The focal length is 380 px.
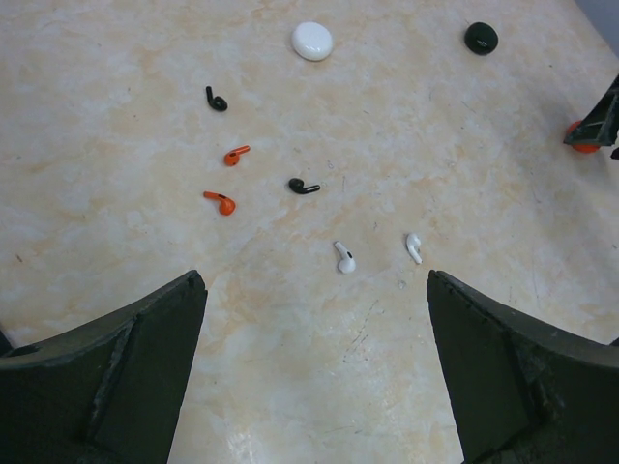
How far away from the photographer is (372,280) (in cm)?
37.3

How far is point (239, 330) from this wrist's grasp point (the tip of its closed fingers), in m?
0.197

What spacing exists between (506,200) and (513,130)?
113mm

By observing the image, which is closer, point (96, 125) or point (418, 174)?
point (96, 125)

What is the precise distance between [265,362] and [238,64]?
0.317m

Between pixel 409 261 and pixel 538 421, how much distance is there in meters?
0.322

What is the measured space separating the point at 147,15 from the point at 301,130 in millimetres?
210

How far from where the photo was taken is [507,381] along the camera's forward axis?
0.086m

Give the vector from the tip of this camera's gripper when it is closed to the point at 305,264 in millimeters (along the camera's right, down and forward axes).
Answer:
(-10, 11, 211)

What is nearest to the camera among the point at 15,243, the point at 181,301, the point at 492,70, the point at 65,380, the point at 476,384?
the point at 65,380

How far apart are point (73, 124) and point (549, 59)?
659mm

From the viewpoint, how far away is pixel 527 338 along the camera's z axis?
82 millimetres

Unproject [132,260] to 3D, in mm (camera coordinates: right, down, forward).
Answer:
(-154, 24, 320)

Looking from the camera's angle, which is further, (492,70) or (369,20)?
(492,70)

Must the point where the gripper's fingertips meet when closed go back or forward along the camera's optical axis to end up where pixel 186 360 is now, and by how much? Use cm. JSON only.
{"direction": "back", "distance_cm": 2.1}

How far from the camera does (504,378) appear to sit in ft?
0.288

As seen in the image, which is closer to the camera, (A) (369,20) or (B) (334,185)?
(B) (334,185)

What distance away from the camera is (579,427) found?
6.3 cm

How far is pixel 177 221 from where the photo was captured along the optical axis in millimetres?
341

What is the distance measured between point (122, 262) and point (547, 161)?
1.714 ft

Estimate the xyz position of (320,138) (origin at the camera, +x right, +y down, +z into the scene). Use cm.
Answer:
(0.7, -10.3, 41.4)

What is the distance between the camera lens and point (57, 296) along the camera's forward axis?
0.295m

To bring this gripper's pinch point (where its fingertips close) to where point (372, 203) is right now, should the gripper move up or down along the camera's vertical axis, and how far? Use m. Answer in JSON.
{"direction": "up", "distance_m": 0.050}

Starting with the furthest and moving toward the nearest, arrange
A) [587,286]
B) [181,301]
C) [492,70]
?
[492,70]
[587,286]
[181,301]

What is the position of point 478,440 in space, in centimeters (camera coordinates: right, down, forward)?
(4.5, 5.7, 10.2)

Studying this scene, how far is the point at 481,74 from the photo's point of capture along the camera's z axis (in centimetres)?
52.6

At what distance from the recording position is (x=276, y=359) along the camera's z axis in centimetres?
32.4
